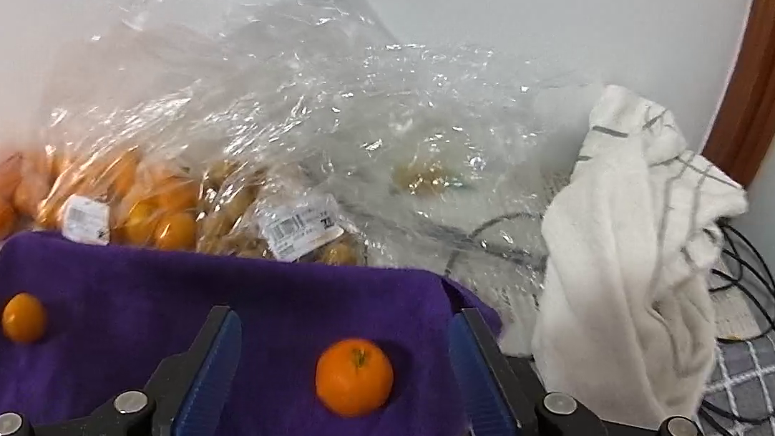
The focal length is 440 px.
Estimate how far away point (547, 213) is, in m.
0.296
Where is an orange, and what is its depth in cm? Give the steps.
Pixel: (354, 371)
Endpoints: (315, 377), (393, 377)
Apparent size = 393 - 315 = 78 px
Physical size ≈ 4.1 cm
Depth = focal length · physical size / apparent size = 440 · 4.1 / 78 = 23.1 cm
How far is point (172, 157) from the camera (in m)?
0.342
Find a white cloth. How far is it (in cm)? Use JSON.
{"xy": [624, 328], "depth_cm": 19.4}
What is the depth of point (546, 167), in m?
0.334
